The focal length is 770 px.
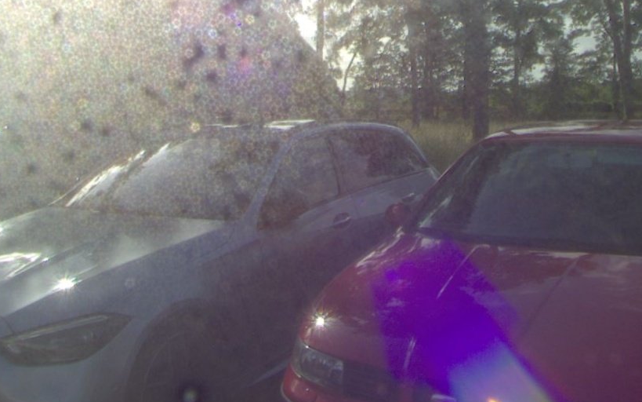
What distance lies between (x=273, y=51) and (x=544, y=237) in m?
11.7

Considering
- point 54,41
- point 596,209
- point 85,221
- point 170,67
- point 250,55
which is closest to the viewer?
point 85,221

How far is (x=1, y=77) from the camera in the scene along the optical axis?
2507 inches

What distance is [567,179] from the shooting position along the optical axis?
4638 mm

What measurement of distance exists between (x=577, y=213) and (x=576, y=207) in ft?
0.16

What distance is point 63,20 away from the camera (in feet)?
80.1

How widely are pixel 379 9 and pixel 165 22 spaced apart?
48963 millimetres

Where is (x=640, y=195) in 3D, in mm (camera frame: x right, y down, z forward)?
(2082, -45, 5097)

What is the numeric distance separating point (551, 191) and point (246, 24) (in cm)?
967

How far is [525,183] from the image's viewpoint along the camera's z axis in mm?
4719

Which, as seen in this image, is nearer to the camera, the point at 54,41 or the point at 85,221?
the point at 85,221

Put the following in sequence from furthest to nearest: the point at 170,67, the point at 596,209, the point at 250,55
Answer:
1. the point at 250,55
2. the point at 170,67
3. the point at 596,209

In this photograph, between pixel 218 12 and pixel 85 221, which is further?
pixel 218 12

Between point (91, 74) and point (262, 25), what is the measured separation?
610 inches

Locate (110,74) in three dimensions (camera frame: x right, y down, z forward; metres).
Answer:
(-7.71, -4.43, 27.77)

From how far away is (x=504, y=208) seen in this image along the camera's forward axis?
187 inches

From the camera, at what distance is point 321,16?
5182 centimetres

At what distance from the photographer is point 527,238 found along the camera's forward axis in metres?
4.48

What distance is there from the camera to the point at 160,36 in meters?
10.6

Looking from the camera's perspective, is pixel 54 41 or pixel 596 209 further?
pixel 54 41

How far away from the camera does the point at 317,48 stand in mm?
51649

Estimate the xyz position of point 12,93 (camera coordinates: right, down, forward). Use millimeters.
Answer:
(-26430, -8829, 64690)

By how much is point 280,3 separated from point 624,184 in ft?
33.2
